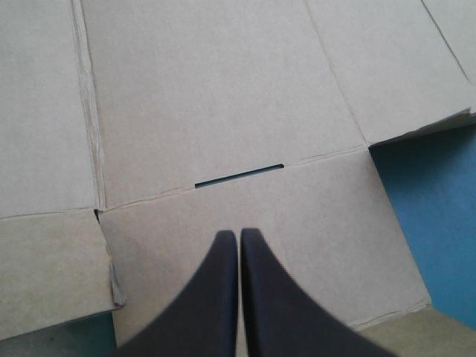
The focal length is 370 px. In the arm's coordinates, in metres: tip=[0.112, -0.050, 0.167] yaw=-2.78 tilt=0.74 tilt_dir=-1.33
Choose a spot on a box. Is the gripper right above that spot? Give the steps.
Box: pixel (224, 112)
Where the gripper would land: (221, 276)
Gap right in the picture ≈ 0.004 m
Gap up in the picture ≈ 0.106 m
Picture right, in the arm's axes = (cos(yaw), sin(yaw)) = (cos(-2.78), sin(-2.78)) = (-0.935, -0.354)
Picture up, in the arm's axes = (-sin(yaw), cos(yaw)) = (0.354, -0.935)
Move = gap right × picture right + gap up × picture up = 0.004 × (-0.935, -0.354) + 0.106 × (0.354, -0.935) = (0.034, -0.101) m
Goal = tip + move = (0.112, -0.050) + (0.034, -0.101) = (0.146, -0.151) m
Length of the move = √(0.034² + (-0.101)²) = 0.107 m
Lined up (within 0.02 m)? 0.107 ≥ 0.02, so no
